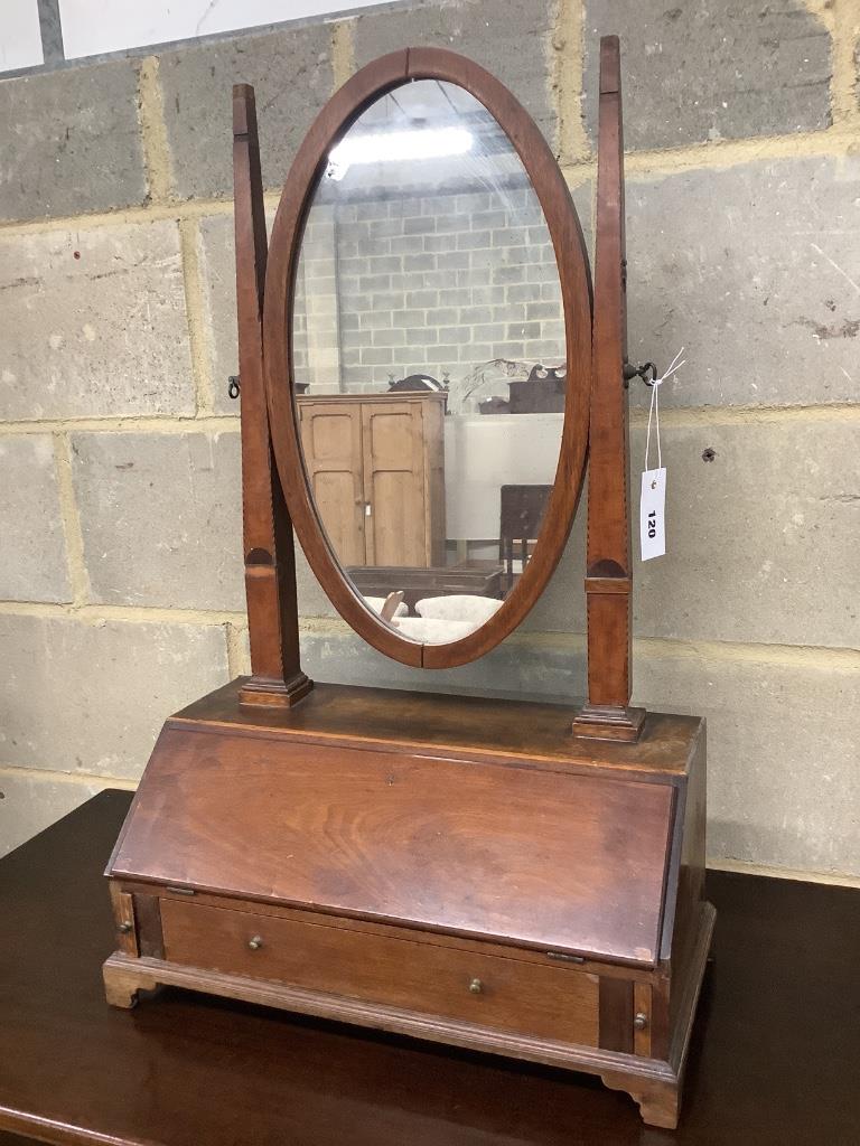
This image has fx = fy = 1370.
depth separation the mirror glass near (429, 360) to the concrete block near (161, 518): 37 centimetres.
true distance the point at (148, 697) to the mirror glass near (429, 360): 63 centimetres.
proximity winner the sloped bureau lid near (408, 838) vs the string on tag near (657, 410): The sloped bureau lid.
